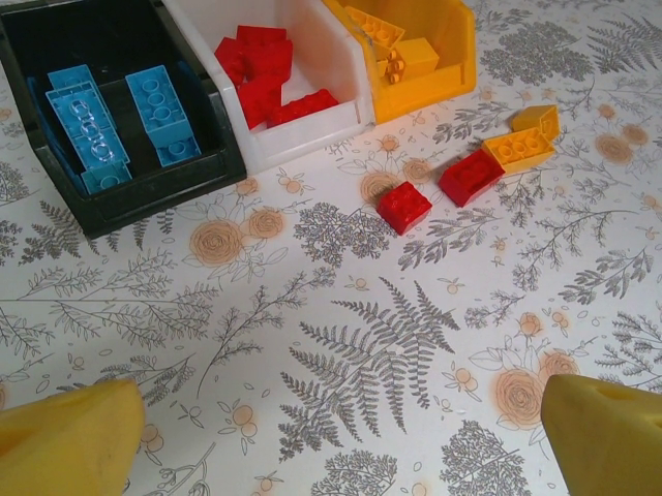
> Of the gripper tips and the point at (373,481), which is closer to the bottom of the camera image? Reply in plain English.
The point at (373,481) is closer to the bottom edge than the gripper tips.
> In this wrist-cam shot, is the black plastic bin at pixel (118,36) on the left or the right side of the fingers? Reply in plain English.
Compared with the jaws, the black plastic bin at pixel (118,36) is off to the left.
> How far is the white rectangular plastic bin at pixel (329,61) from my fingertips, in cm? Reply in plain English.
From the end effector fingertips to the white rectangular plastic bin at pixel (329,61) it is 32.7cm.
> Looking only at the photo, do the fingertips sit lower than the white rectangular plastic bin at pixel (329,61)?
Yes.
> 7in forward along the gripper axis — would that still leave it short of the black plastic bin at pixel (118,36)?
yes
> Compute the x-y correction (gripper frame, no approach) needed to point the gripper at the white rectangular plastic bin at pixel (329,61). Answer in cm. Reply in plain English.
To center the white rectangular plastic bin at pixel (329,61) on the tool axis, the gripper moves 0.8cm to the left and 6.6cm up.
